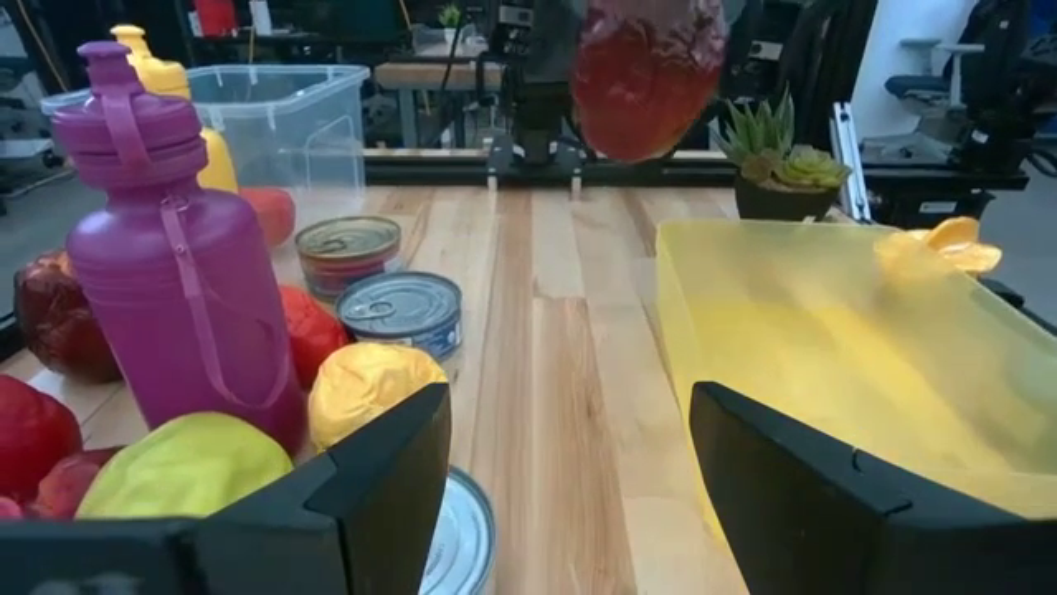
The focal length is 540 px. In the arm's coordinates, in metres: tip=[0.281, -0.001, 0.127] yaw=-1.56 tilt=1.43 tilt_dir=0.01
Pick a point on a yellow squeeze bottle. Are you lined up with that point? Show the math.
Yellow squeeze bottle: at (162, 75)
Spot straight below the gripper: below the image
Gap right in the image ≈ -0.237 m
Gap up in the image ≈ 0.261 m
Image right, in the arm's axes = (cos(yaw), sin(yaw)) = (cos(-1.56), sin(-1.56)) = (0.011, -1.000)
Image up, in the arm's axes = (-sin(yaw), cos(yaw)) = (1.000, 0.011)
Move = gap right * image right + gap up * image up = -0.237 * (0.011, -1.000) + 0.261 * (1.000, 0.011) = (0.258, 0.240) m
Goal = tip + move = (0.281, -0.001) + (0.258, 0.240) = (0.539, 0.239) m
Distance to move = sqrt(0.258^2 + 0.240^2) = 0.352 m
Lined up (within 0.02 m)? 0.352 >= 0.02, so no
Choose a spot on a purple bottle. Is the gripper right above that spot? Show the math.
Purple bottle: at (170, 261)
Spot straight below the gripper: below the image
Gap right in the image ≈ -0.149 m
Gap up in the image ≈ 0.098 m
Image right, in the arm's axes = (cos(yaw), sin(yaw)) = (cos(-1.56), sin(-1.56)) = (0.011, -1.000)
Image up, in the arm's axes = (-sin(yaw), cos(yaw)) = (1.000, 0.011)
Move = gap right * image right + gap up * image up = -0.149 * (0.011, -1.000) + 0.098 * (1.000, 0.011) = (0.096, 0.150) m
Goal = tip + move = (0.281, -0.001) + (0.096, 0.150) = (0.377, 0.149) m
Distance to move = sqrt(0.096^2 + 0.150^2) = 0.178 m
Lined up (within 0.02 m)? 0.178 >= 0.02, so no
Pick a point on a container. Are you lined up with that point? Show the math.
Container: at (402, 306)
Spot straight below the gripper: below the image
Gap right in the image ≈ -0.101 m
Gap up in the image ≈ 0.234 m
Image right, in the arm's axes = (cos(yaw), sin(yaw)) = (cos(-1.56), sin(-1.56)) = (0.011, -1.000)
Image up, in the arm's axes = (-sin(yaw), cos(yaw)) = (1.000, 0.011)
Move = gap right * image right + gap up * image up = -0.101 * (0.011, -1.000) + 0.234 * (1.000, 0.011) = (0.233, 0.104) m
Goal = tip + move = (0.281, -0.001) + (0.233, 0.104) = (0.514, 0.103) m
Distance to move = sqrt(0.233^2 + 0.104^2) = 0.255 m
Lined up (within 0.02 m)? 0.255 >= 0.02, so no
